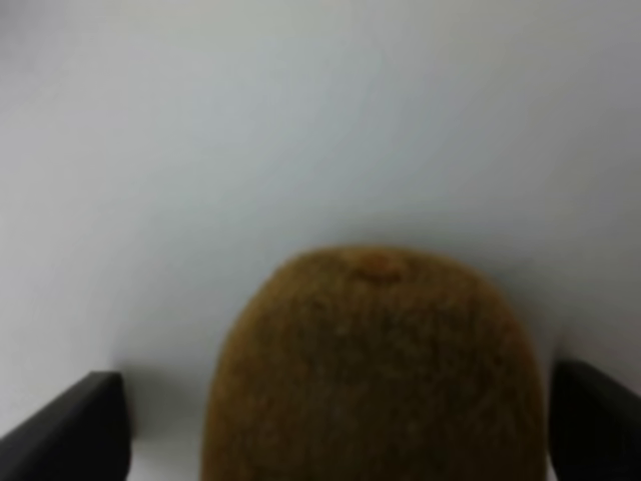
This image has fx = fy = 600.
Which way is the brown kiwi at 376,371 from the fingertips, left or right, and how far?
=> Right: 0.4 cm.
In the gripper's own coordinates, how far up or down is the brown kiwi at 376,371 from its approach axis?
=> Up: 2.0 cm.
